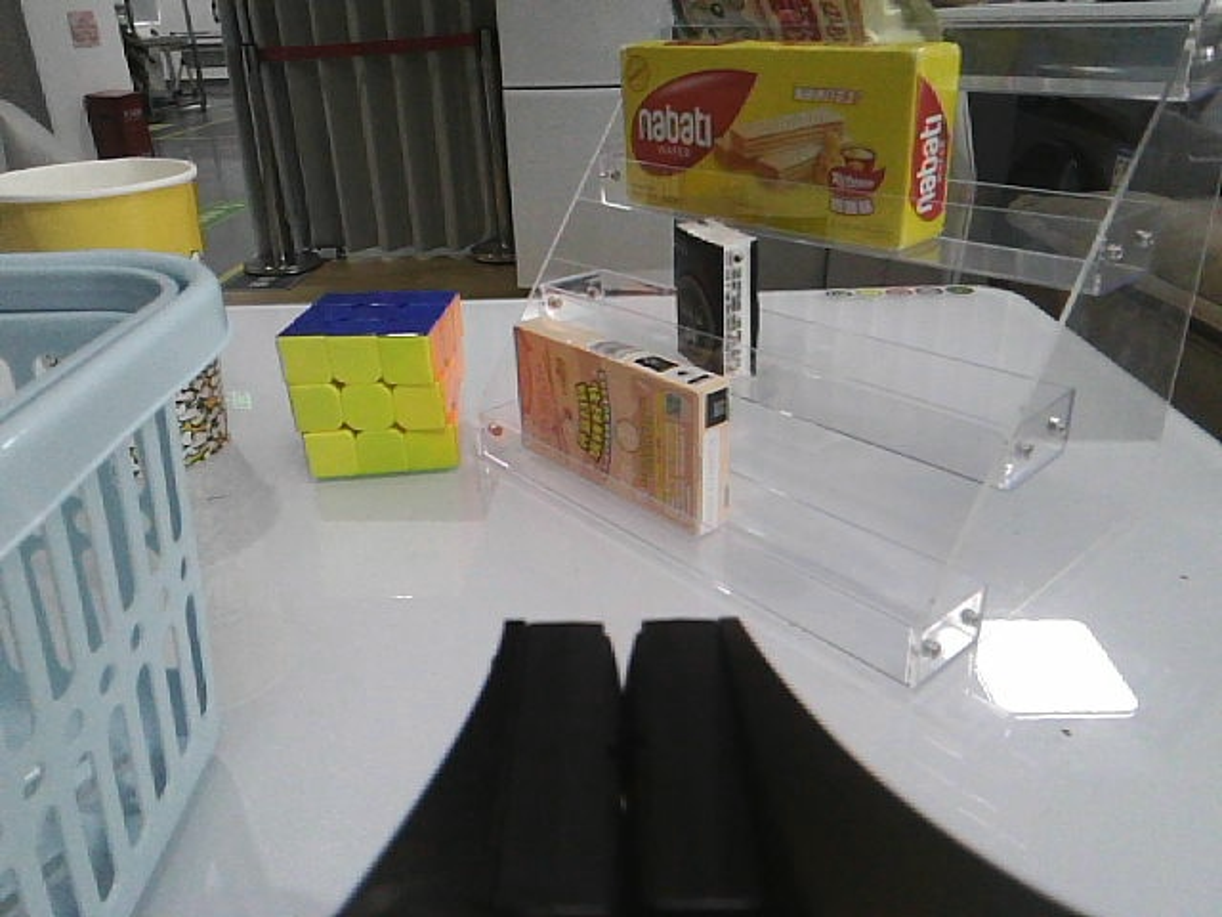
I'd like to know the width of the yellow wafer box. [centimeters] 8.9
